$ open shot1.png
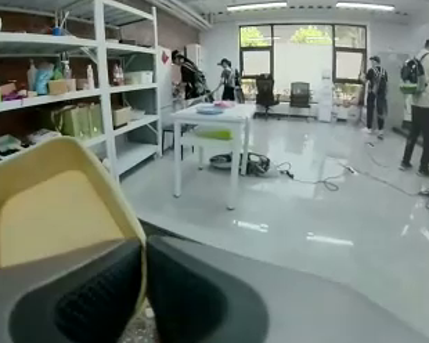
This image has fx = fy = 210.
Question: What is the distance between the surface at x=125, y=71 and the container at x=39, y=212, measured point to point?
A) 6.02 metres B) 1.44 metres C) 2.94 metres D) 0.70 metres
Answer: C

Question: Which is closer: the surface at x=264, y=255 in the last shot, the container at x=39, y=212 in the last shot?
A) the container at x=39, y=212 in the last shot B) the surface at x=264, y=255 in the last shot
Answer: A

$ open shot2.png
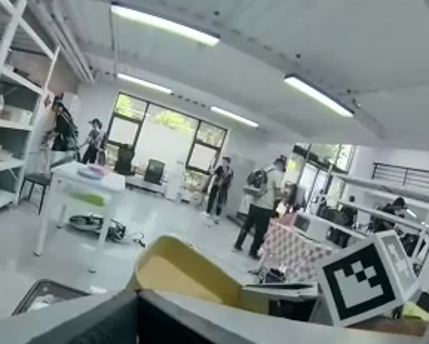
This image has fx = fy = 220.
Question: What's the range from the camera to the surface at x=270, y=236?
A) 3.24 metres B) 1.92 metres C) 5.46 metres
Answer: A

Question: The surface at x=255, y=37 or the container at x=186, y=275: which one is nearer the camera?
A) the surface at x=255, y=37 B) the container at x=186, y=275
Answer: B

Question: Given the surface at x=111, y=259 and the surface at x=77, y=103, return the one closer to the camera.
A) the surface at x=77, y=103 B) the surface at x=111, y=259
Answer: B

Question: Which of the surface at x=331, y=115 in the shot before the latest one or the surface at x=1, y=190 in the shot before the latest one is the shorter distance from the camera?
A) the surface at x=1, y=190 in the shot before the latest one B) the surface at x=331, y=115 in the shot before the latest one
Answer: A

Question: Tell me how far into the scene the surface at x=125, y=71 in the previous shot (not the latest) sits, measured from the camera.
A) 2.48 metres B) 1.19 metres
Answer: A

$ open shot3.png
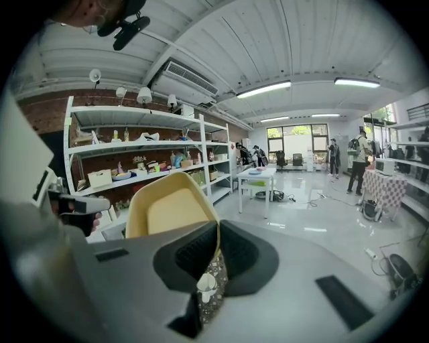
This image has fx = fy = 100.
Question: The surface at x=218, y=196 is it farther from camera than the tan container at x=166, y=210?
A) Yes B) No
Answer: A

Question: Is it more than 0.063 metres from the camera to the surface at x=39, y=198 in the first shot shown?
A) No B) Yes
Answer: B

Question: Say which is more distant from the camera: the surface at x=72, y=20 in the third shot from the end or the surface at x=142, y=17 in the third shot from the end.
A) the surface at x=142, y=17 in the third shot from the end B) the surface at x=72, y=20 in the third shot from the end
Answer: A

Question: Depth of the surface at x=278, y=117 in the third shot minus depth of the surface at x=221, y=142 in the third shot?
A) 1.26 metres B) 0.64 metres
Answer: A

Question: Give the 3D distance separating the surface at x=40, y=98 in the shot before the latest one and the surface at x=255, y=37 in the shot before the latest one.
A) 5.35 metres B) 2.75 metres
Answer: B

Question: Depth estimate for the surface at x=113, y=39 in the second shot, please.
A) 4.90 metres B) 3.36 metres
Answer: B

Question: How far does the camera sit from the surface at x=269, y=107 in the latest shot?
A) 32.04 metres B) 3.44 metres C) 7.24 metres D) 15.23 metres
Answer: B

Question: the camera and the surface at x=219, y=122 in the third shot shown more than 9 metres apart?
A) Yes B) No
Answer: B

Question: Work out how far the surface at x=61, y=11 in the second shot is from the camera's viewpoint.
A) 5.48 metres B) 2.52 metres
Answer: B

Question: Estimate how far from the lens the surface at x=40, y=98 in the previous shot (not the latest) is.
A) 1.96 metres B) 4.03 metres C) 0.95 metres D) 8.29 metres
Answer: A

